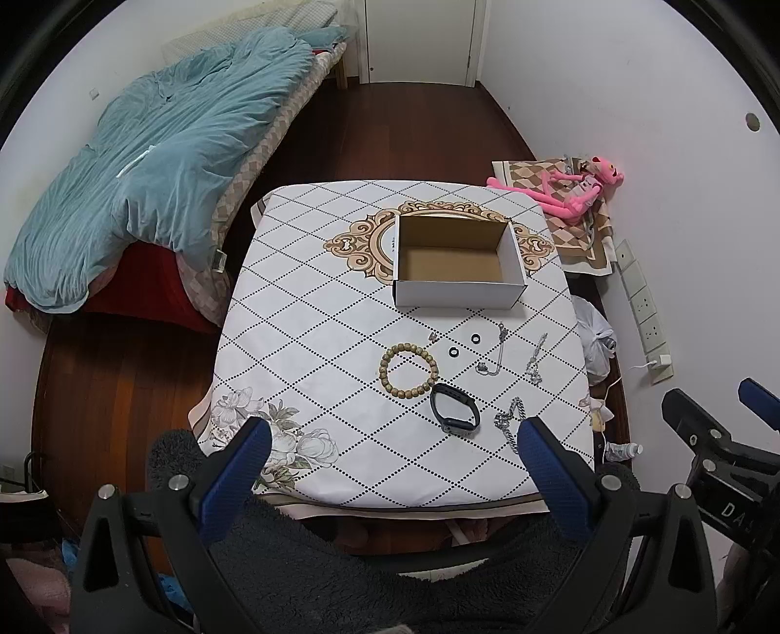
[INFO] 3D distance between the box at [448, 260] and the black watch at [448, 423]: 10.2 inches
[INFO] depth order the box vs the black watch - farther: the box
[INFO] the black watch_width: 2.4 inches
